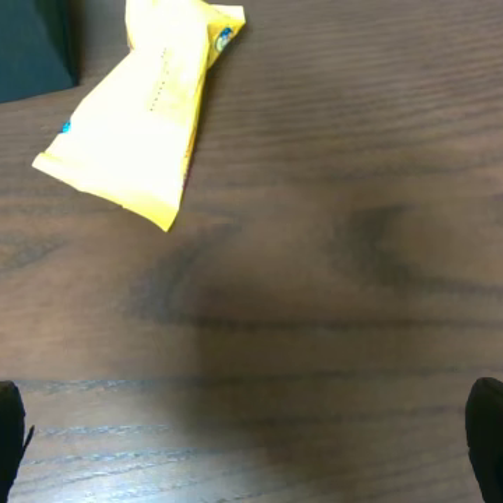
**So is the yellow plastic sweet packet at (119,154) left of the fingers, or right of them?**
left

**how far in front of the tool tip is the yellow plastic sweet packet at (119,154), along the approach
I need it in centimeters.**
13.1 cm along the approach axis.

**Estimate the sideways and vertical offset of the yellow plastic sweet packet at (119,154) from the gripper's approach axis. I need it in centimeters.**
Go 5.4 cm to the left and 2.5 cm up.

